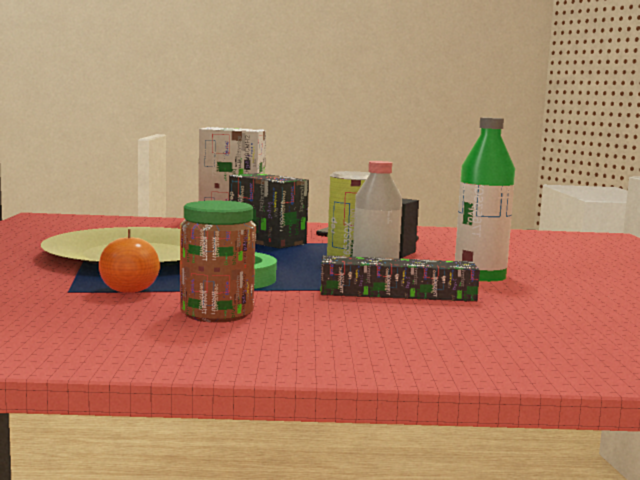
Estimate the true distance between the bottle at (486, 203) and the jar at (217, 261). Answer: 38.5 centimeters
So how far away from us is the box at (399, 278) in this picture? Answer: 89.4 centimeters
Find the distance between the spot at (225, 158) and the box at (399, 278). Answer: 50.2 centimeters
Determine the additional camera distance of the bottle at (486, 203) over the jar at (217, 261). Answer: 22.1 centimeters
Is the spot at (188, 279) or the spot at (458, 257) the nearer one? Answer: the spot at (188, 279)
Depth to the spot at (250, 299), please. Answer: 79.8 centimeters
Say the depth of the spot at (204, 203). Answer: 80.1 centimeters
